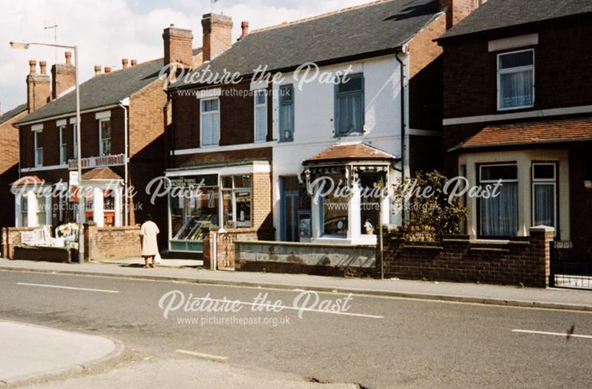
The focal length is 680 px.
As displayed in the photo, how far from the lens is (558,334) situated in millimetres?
10028

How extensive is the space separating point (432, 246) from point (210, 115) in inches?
557

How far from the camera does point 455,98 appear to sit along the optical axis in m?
21.2

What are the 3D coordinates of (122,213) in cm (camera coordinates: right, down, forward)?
(-799, 88, 3102)

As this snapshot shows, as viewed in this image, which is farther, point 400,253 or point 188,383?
point 400,253

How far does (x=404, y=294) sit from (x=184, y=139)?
1698cm

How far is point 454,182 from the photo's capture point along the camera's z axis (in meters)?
20.8

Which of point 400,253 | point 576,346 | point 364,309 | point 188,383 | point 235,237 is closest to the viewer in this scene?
point 188,383

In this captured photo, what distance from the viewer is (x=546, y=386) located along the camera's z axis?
7182mm

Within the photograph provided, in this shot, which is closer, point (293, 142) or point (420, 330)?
point (420, 330)

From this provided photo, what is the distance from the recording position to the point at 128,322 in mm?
11844

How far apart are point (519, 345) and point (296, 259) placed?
10.5m

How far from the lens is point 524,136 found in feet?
62.4

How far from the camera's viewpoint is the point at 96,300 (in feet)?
48.5

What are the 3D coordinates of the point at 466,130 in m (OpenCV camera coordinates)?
(5.15, -1.94, 21.02)

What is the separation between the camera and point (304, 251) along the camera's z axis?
62.8ft

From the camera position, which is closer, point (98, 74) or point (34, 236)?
point (34, 236)

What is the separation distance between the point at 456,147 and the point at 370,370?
12.9 m

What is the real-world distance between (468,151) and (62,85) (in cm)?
2884

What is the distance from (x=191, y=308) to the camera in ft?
43.6

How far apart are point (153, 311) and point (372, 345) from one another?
524cm

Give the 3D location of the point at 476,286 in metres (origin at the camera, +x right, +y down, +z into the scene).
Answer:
(3.99, 2.04, 15.42)

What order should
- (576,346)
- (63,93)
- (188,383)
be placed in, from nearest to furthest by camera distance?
(188,383) < (576,346) < (63,93)
